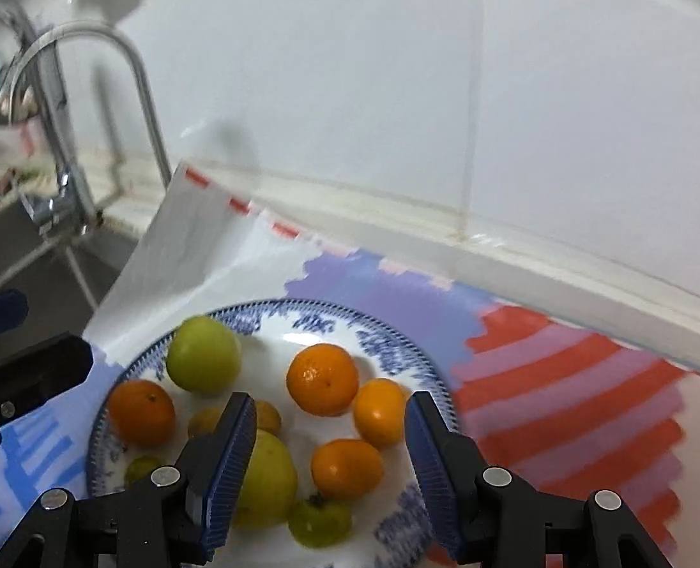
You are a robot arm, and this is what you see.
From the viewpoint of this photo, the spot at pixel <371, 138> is 11 in away.
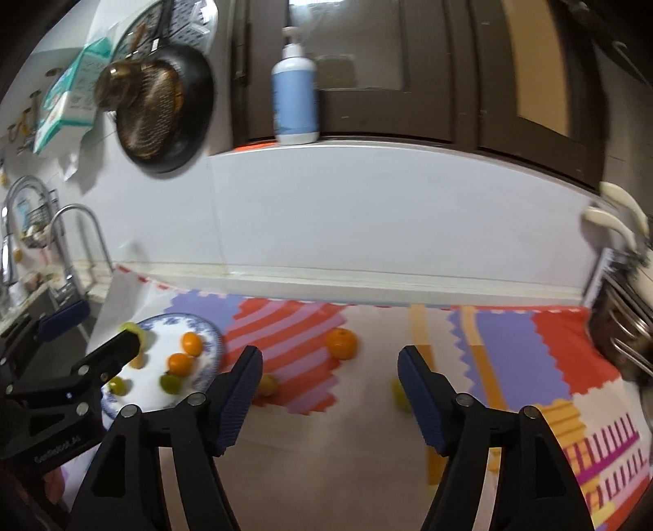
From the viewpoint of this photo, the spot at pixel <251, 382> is 4 in away.
